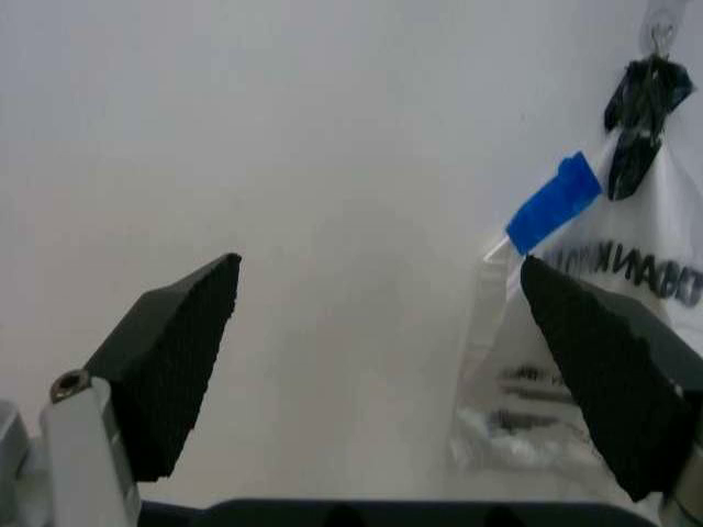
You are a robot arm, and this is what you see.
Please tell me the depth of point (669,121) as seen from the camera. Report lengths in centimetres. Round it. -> 42 centimetres
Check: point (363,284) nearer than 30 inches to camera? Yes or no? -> yes
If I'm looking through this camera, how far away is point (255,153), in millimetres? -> 416 millimetres
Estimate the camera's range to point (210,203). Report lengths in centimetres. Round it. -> 43 centimetres
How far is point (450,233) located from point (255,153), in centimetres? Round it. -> 25 centimetres
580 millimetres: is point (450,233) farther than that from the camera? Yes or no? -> no
